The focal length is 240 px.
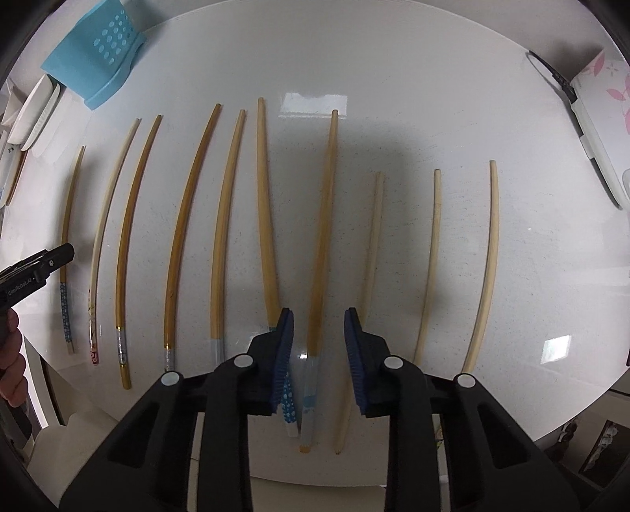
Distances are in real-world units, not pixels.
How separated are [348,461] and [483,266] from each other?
0.170 m

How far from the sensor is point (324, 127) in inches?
6.01

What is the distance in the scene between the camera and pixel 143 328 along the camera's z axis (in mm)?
140

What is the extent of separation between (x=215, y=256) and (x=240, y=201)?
39 mm

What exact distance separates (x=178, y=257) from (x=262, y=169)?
8.3 cm

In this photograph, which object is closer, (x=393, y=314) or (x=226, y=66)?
(x=393, y=314)

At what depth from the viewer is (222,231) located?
0.478 feet

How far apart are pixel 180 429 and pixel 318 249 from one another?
0.117 m

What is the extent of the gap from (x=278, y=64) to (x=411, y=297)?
0.217 metres

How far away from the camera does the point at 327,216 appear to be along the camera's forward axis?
14.6 centimetres

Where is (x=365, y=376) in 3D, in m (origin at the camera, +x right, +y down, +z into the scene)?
(0.014, 0.039, 0.073)

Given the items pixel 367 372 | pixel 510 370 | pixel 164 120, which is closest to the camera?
pixel 367 372

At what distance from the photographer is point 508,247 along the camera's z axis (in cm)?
14.3

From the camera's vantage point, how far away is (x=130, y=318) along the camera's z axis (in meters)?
0.141

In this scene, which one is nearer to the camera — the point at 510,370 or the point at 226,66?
the point at 510,370

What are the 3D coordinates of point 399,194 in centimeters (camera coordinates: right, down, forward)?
(4.9, -4.1, 14.7)

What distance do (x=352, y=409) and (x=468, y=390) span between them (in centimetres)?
9.7

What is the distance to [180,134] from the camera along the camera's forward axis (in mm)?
155

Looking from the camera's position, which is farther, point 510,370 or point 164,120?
point 164,120

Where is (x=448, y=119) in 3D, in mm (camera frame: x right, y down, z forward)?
(101, -112, 154)

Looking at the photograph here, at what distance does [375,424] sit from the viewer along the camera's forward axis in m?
0.133

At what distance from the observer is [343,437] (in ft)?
0.432

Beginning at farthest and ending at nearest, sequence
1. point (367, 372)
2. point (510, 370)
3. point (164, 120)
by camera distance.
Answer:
point (164, 120) → point (510, 370) → point (367, 372)
